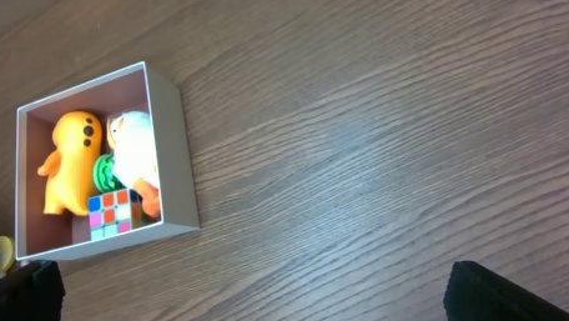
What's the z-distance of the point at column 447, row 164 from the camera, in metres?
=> Approximately 0.441 metres.
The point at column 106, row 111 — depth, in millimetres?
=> Approximately 549 millimetres.
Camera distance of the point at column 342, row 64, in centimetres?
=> Approximately 49.3 centimetres.
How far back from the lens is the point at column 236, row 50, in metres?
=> Approximately 0.533 metres.
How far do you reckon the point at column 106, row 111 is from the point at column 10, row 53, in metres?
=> Approximately 0.264 metres.
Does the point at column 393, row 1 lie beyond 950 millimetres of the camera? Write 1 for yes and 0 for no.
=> 0
